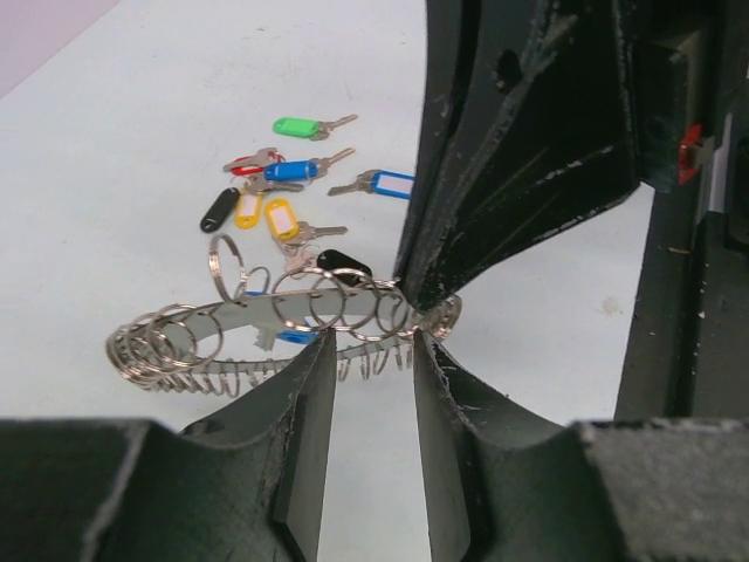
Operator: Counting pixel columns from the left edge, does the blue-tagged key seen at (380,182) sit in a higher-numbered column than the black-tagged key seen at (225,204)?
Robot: yes
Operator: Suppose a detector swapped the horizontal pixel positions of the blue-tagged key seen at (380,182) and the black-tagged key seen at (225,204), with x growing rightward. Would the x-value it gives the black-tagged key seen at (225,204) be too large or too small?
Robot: too large
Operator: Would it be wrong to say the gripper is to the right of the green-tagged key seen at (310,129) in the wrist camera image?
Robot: no
